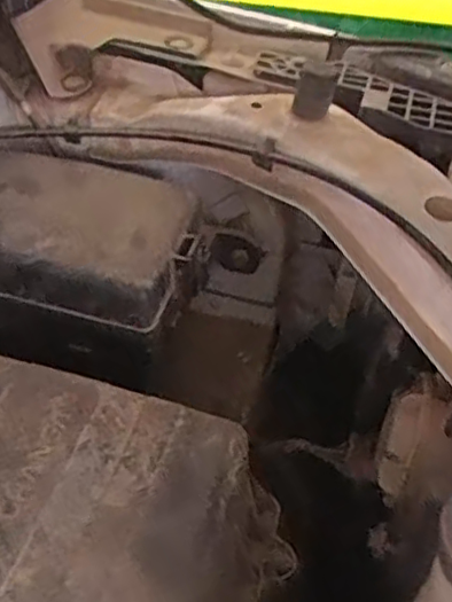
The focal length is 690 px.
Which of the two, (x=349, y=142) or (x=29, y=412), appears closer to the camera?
(x=29, y=412)

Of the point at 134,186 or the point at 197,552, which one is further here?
the point at 134,186

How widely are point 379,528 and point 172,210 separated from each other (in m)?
0.237

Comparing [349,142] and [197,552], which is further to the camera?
[349,142]

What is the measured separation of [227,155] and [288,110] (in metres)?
0.046

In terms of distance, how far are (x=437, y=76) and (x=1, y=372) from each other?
0.349m

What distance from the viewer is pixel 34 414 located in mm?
343

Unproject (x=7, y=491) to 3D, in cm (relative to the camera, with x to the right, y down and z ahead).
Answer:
(-10.4, 9.1, 30.9)

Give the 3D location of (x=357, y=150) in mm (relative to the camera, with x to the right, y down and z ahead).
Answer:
(72, -83, 417)

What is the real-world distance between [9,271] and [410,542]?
11.35 inches

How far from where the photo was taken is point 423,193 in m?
0.389

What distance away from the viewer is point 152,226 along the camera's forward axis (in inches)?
17.48

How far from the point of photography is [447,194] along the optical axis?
393 mm

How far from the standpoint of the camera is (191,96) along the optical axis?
50.3 centimetres

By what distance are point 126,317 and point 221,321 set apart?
18.5 cm

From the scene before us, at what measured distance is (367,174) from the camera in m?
0.399

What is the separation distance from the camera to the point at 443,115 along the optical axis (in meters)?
0.476

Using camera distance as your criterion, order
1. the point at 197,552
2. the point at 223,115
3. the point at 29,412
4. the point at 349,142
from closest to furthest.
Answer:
1. the point at 197,552
2. the point at 29,412
3. the point at 349,142
4. the point at 223,115

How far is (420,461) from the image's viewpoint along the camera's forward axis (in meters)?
0.377

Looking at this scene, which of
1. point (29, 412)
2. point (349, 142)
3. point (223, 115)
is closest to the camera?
point (29, 412)

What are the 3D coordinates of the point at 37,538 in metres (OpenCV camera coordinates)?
(-0.086, 0.108, 0.294)

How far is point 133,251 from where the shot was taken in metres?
0.426
